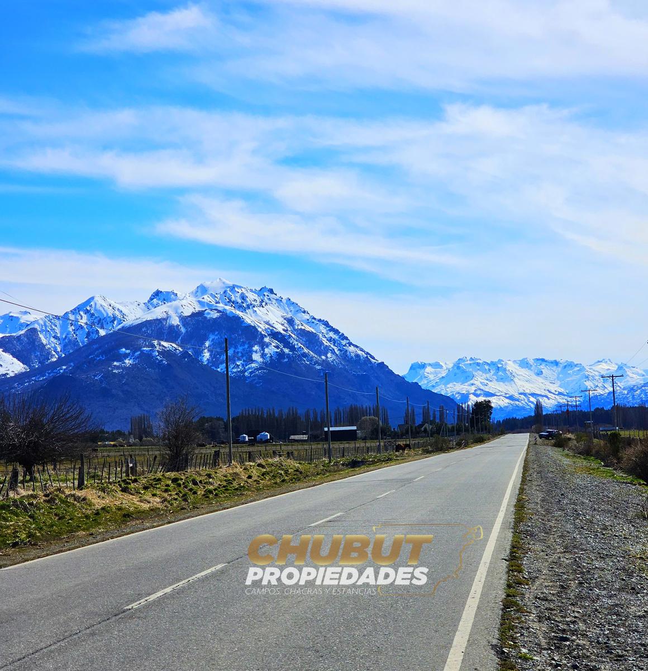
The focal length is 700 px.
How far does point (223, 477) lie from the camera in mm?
29828

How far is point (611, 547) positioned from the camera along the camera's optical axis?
12609 millimetres

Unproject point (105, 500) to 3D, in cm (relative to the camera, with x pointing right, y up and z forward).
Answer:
(-630, -475, 2033)

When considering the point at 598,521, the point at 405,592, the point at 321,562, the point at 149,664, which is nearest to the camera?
the point at 149,664

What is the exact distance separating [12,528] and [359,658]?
12.2 metres

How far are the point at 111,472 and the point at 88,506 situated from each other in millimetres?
32094

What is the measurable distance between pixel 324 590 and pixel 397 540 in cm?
382

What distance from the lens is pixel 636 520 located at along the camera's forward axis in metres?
17.0

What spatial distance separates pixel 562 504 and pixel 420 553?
10.1m

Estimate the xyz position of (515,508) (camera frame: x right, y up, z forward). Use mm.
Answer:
(4990, -4481, 18312)

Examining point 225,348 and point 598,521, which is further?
point 225,348

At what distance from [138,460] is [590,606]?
66982 millimetres

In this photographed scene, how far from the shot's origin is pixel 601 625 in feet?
24.6

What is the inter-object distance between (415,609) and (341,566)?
2536mm

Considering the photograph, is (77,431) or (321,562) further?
(77,431)

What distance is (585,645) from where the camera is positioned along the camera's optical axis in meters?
6.82

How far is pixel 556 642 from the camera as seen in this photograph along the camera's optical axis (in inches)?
272

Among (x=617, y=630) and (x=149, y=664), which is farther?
(x=617, y=630)

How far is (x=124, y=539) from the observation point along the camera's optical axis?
14.5m

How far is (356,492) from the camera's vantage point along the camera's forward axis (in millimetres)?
23922

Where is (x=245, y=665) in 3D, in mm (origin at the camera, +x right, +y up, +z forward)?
(-679, -2849, 6094)

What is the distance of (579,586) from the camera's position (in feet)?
30.8

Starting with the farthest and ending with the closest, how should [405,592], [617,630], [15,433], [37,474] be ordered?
[37,474] → [15,433] → [405,592] → [617,630]
